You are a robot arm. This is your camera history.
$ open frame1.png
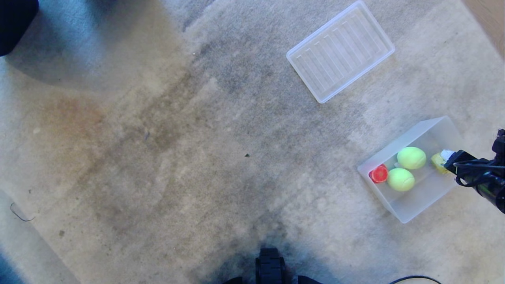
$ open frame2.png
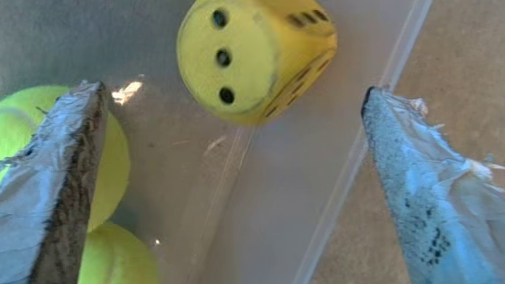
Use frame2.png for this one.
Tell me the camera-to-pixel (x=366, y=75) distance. 27.6 cm
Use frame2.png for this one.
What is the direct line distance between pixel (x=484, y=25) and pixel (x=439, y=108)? 6.1 cm
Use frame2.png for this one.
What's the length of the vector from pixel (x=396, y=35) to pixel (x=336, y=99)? 5.5 cm
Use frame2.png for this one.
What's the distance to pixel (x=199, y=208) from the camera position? 25.7 cm
